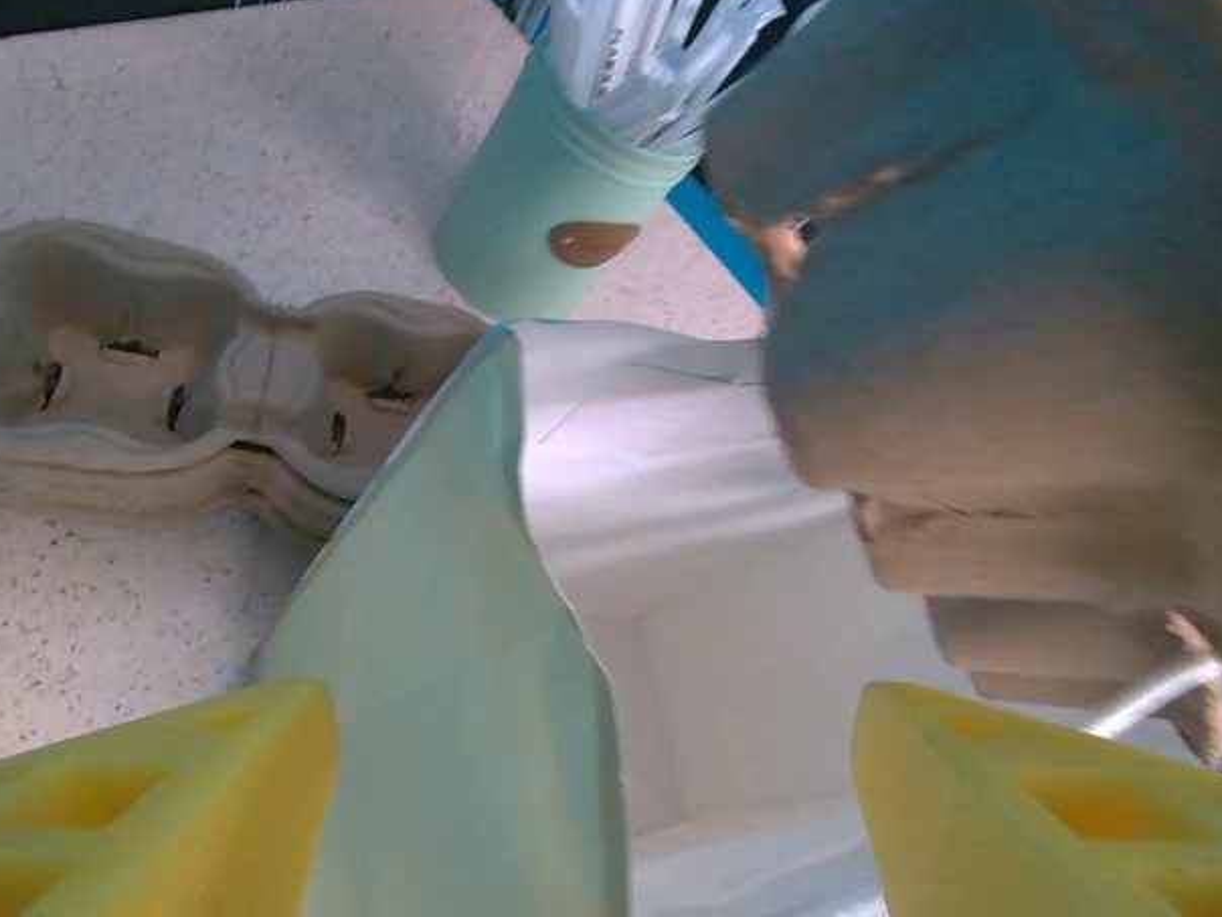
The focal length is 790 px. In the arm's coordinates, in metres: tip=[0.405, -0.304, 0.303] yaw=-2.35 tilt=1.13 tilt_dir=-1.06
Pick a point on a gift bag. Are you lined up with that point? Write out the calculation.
Gift bag: at (603, 725)
Going straight down, the gripper lands at: (225, 873)
Error right in the image: about 0.014 m
Error up in the image: about 0.006 m
Image right, in the arm's axes = (cos(yaw), sin(yaw)) = (cos(-2.35), sin(-2.35)) = (-0.703, -0.711)
Image up, in the arm's axes = (-sin(yaw), cos(yaw)) = (0.711, -0.703)
Move = error right * image right + error up * image up = 0.014 * (-0.703, -0.711) + 0.006 * (0.711, -0.703) = (-0.006, -0.014) m
New position = tip + move = (0.405, -0.304) + (-0.006, -0.014) = (0.399, -0.318) m
Distance to move = sqrt((-0.006)^2 + (-0.014)^2) = 0.015 m
Lined up (within 0.02 m)? 0.015 < 0.02, so yes
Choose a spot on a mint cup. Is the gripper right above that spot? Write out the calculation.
Mint cup: at (553, 197)
Going straight down, the gripper lands at: (225, 873)
Error right in the image: about 0.073 m
Error up in the image: about 0.316 m
Image right, in the arm's axes = (cos(yaw), sin(yaw)) = (cos(-2.35), sin(-2.35)) = (-0.703, -0.711)
Image up, in the arm's axes = (-sin(yaw), cos(yaw)) = (0.711, -0.703)
Move = error right * image right + error up * image up = 0.073 * (-0.703, -0.711) + 0.316 * (0.711, -0.703) = (0.173, -0.274) m
New position = tip + move = (0.405, -0.304) + (0.173, -0.274) = (0.578, -0.578) m
Distance to move = sqrt(0.173^2 + (-0.274)^2) = 0.324 m
Lined up (within 0.02 m)? 0.324 >= 0.02, so no
